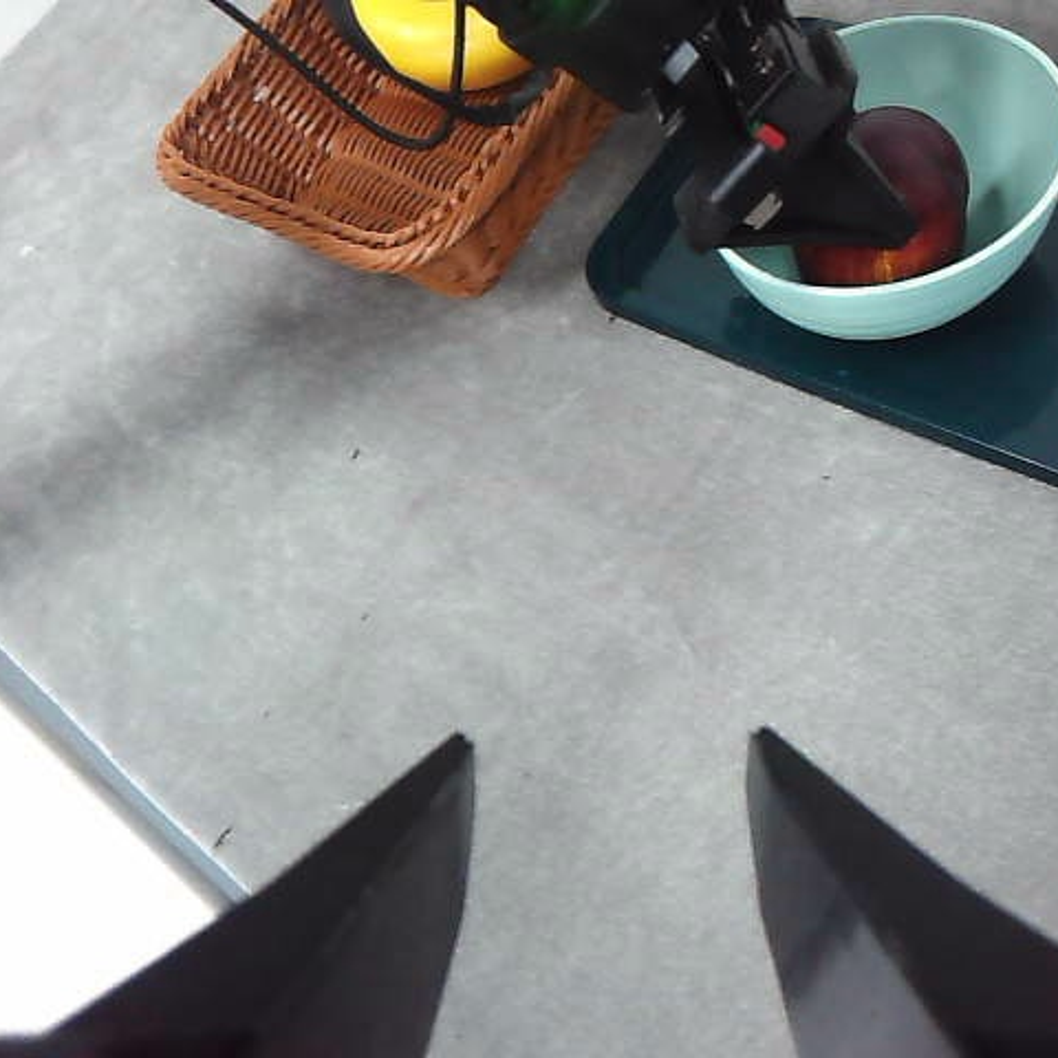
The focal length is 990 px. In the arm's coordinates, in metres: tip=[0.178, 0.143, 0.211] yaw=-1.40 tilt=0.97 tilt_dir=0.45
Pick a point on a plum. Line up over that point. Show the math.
Plum: pixel (909, 177)
Where the gripper would land: (853, 970)
Gap right in the picture ≈ 0.055 m
Gap up in the picture ≈ 0.222 m
Picture right, in the arm's axes = (cos(yaw), sin(yaw)) = (cos(-1.40), sin(-1.40)) = (0.170, -0.985)
Picture up, in the arm's axes = (-sin(yaw), cos(yaw)) = (0.985, 0.170)
Move = gap right * picture right + gap up * picture up = 0.055 * (0.170, -0.985) + 0.222 * (0.985, 0.170) = (0.228, -0.016) m
Goal = tip + move = (0.178, 0.143) + (0.228, -0.016) = (0.406, 0.127) m
Length of the move = sqrt(0.228^2 + (-0.016)^2) = 0.229 m
Lined up before the move (within 0.02 m)? 0.229 >= 0.02, so no
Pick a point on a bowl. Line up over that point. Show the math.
Bowl: pixel (1012, 111)
Where the gripper would land: (853, 970)
Gap right in the picture ≈ 0.091 m
Gap up in the picture ≈ 0.256 m
Picture right, in the arm's axes = (cos(yaw), sin(yaw)) = (cos(-1.40), sin(-1.40)) = (0.170, -0.985)
Picture up, in the arm's axes = (-sin(yaw), cos(yaw)) = (0.985, 0.170)
Move = gap right * picture right + gap up * picture up = 0.091 * (0.170, -0.985) + 0.256 * (0.985, 0.170) = (0.268, -0.046) m
Goal = tip + move = (0.178, 0.143) + (0.268, -0.046) = (0.446, 0.097) m
Length of the move = sqrt(0.268^2 + (-0.046)^2) = 0.272 m
Lined up before the move (within 0.02 m)? 0.272 >= 0.02, so no
